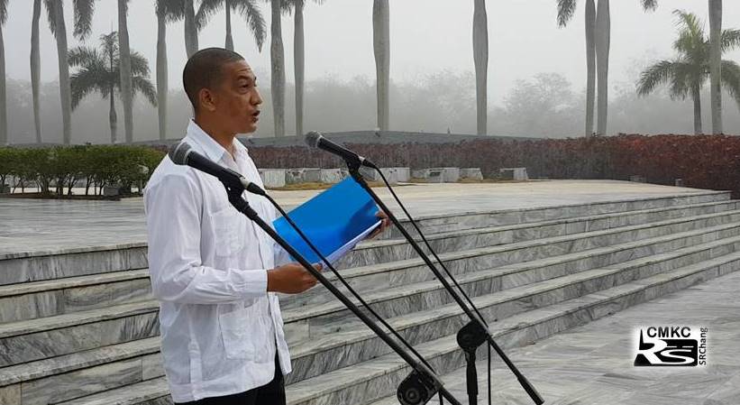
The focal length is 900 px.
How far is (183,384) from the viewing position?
2.39m

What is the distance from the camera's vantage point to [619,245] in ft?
35.8

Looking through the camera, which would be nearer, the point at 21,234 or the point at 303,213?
the point at 303,213

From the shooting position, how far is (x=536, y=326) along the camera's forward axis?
7.51 m

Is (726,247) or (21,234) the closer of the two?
(21,234)

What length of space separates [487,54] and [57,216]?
26562 mm

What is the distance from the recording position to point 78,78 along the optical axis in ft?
155

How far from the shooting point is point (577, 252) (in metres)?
10.1

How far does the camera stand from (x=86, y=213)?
378 inches

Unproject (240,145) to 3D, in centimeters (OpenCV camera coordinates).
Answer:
(-38, -17, 264)

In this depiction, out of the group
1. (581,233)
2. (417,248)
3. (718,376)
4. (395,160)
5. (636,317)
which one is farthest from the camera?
(395,160)

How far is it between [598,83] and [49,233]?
2988cm

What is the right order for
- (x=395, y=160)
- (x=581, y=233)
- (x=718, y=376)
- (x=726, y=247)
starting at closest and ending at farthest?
(x=718, y=376) → (x=581, y=233) → (x=726, y=247) → (x=395, y=160)

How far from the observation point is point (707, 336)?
7484mm

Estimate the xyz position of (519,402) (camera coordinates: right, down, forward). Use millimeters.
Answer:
(911, 1218, 5480)

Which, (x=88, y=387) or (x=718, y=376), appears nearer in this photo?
(x=88, y=387)

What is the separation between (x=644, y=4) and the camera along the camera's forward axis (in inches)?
1344

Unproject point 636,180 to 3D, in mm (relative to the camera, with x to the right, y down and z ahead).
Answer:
(6827, -554, 23031)

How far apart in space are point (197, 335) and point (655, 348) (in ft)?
18.5

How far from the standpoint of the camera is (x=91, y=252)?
5.28 meters

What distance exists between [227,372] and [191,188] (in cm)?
50

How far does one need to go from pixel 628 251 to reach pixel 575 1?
27.2m

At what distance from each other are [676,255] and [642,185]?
370 inches
